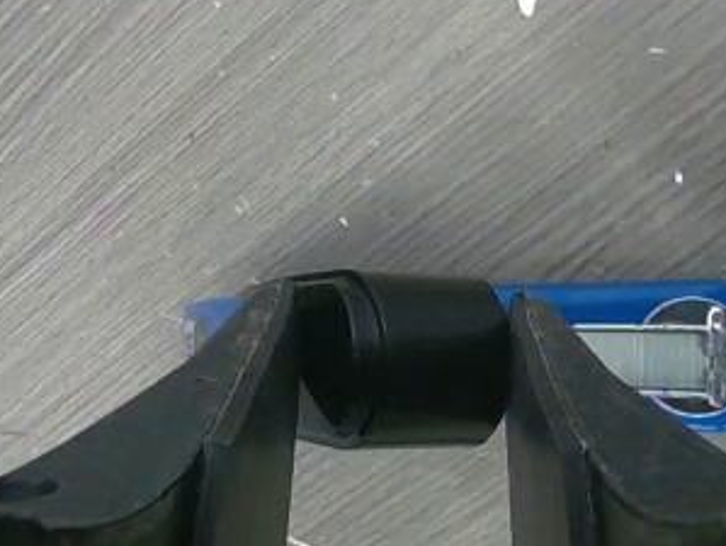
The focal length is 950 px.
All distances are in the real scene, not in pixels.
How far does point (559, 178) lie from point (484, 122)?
26 millimetres

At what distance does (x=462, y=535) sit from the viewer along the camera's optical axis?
27.2cm

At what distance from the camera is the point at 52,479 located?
0.08 m

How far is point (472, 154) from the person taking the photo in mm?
261

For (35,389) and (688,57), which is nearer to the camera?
(688,57)

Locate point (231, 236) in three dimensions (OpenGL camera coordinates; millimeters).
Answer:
(-40, 11, -293)

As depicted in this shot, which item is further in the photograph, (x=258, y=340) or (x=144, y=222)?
(x=144, y=222)

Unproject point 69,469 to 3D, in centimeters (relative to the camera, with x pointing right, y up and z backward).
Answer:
(-2.4, -1.6, -8.2)

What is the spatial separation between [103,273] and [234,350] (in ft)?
0.68

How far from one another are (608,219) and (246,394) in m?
0.17

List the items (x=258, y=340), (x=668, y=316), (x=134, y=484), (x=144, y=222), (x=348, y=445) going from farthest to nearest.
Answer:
1. (x=144, y=222)
2. (x=668, y=316)
3. (x=348, y=445)
4. (x=258, y=340)
5. (x=134, y=484)

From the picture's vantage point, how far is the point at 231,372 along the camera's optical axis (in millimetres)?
109

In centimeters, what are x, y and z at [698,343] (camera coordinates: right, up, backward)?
(7.9, -1.7, -22.2)

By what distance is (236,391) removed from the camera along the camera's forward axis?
0.338 feet

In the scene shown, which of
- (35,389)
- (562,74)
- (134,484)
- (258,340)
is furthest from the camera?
(35,389)

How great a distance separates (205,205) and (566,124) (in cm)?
11.4

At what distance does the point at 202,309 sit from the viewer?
28.9 cm

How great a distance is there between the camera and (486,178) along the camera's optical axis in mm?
261

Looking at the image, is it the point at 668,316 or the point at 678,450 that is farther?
the point at 668,316

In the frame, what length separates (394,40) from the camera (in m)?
0.27

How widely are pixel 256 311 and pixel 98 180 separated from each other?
0.19 metres

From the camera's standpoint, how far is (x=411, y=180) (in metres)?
0.27

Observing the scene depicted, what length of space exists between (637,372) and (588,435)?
0.14 m
